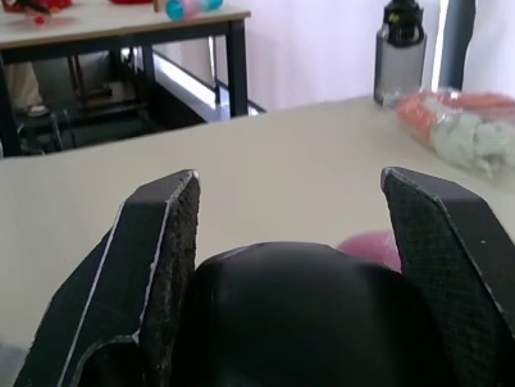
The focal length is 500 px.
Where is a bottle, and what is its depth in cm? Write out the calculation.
Location: (400, 39)
Opposite edges: (377, 45), (424, 49)
Apparent size = sqrt((424 - 377)**2 + (49 - 45)**2) = 47 px
Physical size ~ 8.2 cm
Depth = focal length * physical size / apparent size = 500 * 8.2 / 47 = 87.2 cm
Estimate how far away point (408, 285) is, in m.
0.081
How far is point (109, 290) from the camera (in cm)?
6.2
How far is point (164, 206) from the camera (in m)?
0.076
